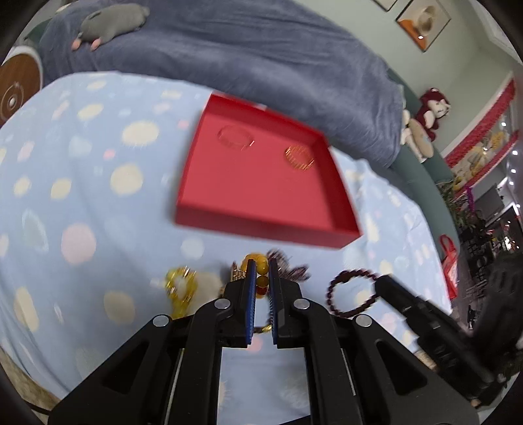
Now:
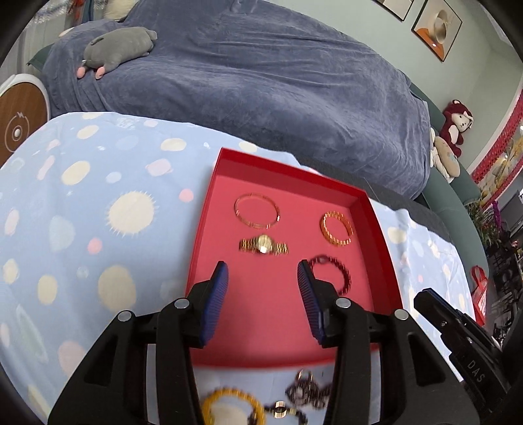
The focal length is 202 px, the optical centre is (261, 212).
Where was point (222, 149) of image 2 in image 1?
[212, 95]
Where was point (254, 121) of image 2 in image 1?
[234, 89]
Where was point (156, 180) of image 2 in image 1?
[159, 114]
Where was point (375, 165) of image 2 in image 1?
[344, 134]
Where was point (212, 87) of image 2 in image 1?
[199, 59]
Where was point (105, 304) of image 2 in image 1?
[115, 190]
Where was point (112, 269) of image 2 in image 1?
[123, 167]
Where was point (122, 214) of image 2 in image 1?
[133, 134]
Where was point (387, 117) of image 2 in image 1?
[361, 95]
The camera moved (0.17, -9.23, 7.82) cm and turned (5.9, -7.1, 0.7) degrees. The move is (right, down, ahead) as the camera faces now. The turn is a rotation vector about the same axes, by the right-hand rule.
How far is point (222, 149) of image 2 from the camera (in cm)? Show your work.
In image 1: (212, 95)
Lens distortion: too large to triangulate
Depth ≈ 24.8 cm
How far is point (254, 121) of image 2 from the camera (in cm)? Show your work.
In image 1: (234, 89)
Lens distortion: too large to triangulate
Depth ≈ 71.4 cm
